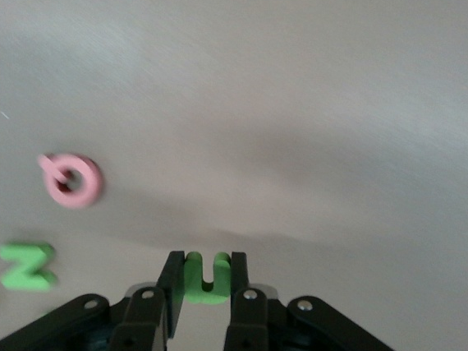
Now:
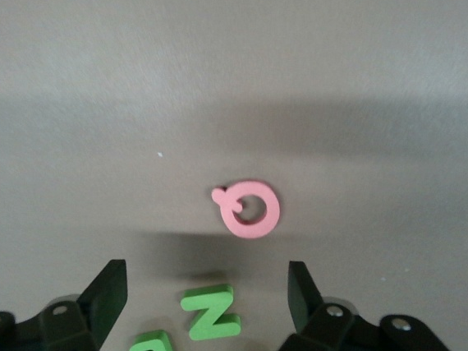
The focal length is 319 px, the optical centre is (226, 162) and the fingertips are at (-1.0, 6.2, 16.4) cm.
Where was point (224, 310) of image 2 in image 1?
[39, 266]
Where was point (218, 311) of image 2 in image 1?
[32, 267]
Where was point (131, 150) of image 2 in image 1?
out of view
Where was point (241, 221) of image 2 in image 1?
[63, 190]
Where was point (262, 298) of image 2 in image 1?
[76, 263]
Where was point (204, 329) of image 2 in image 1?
[17, 280]
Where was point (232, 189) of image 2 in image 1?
[58, 159]
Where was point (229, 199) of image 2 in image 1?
[53, 167]
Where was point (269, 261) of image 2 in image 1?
[85, 231]
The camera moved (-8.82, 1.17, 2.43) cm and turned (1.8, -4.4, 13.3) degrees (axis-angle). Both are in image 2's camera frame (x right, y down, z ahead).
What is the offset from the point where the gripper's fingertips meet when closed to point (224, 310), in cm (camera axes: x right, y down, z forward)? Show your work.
In image 1: (39, 266)
Lens distortion: small
Without the rotation = (39, 266) rotated by (-1.8, 4.4, -13.3) degrees = (97, 310)
Parallax in x = 97 - 224 = -127 px
Pixels from centre = 97 - 226 = -129 px
Depth = (focal length * move right - pixels from centre * move ahead) / parallax = (319 * (-8.82) - (-129) * 2.43) / (-127) = (-2813.58 - (-313.47)) / (-127) = -2500.11 / (-127) = 19.7 cm
Right of the camera = (x - centre x) * depth / focal length = (224 - 226) * 19.7 / 319 = -0.1 cm
Down from the camera = (y - centre y) * depth / focal length = (310 - 162) * 19.7 / 319 = 9.1 cm
Offset = (right, down, depth) - fingertips = (-0.1, 9.1, 19.7) - (-1.0, 6.2, 16.4) = (0.9, 2.9, 3.3) cm
Between the fingers? no
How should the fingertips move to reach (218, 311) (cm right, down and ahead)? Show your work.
In image 1: (32, 267)
Lens distortion: small
Without the rotation = (32, 267) rotated by (-1.8, 4.4, -13.3) degrees = (91, 312)
Parallax in x = 91 - 218 = -127 px
Pixels from centre = 91 - 226 = -135 px
Depth = (focal length * move right - pixels from centre * move ahead) / parallax = (319 * (-8.82) - (-135) * 2.43) / (-127) = (-2813.58 - (-328.05)) / (-127) = -2485.53 / (-127) = 19.6 cm
Right of the camera = (x - centre x) * depth / focal length = (218 - 226) * 19.6 / 319 = -0.5 cm
Down from the camera = (y - centre y) * depth / focal length = (311 - 162) * 19.6 / 319 = 9.2 cm
Offset = (right, down, depth) - fingertips = (-0.5, 9.2, 19.6) - (-1.0, 6.2, 16.4) = (0.5, 3.0, 3.2) cm
Between the fingers? no
